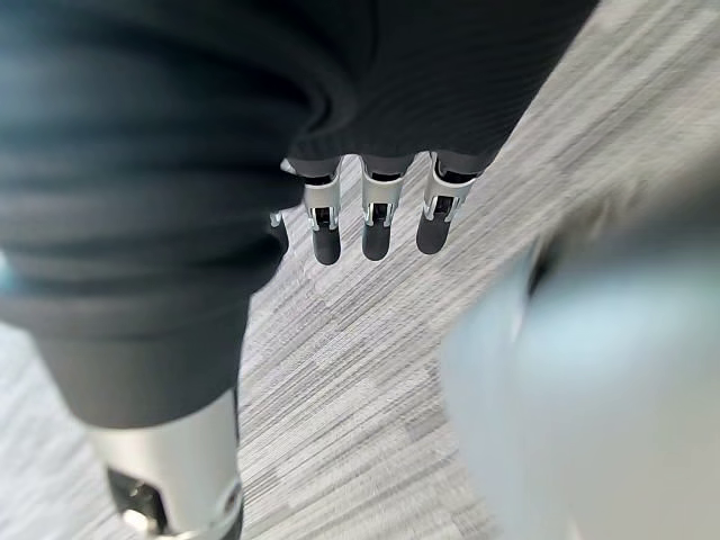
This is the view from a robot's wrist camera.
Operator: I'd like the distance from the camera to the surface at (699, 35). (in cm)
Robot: 44 centimeters
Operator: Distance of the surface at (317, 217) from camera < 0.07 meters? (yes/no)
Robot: no
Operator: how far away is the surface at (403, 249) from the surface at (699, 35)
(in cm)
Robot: 49 centimeters
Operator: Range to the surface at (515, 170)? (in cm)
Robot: 54 centimeters
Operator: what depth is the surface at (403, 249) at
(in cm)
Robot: 62 centimeters
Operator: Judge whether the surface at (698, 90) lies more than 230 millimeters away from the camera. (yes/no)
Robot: yes
